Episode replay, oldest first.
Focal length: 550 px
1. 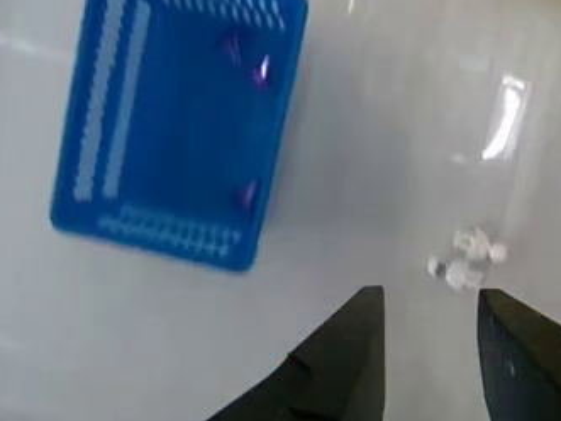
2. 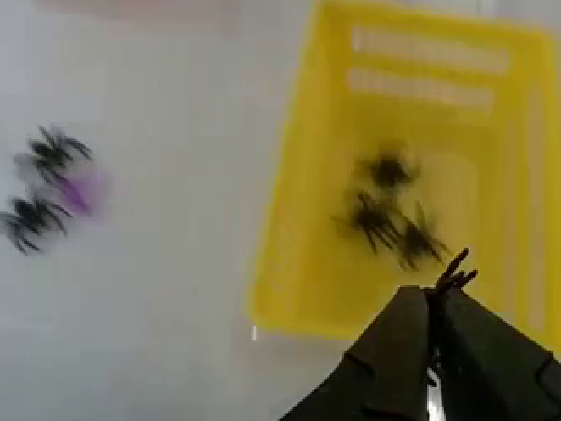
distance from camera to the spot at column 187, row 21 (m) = 0.320
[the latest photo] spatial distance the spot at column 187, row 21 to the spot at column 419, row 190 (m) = 0.162
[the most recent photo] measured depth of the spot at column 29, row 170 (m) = 0.284
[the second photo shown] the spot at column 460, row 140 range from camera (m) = 0.273
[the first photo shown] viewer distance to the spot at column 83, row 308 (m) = 0.393
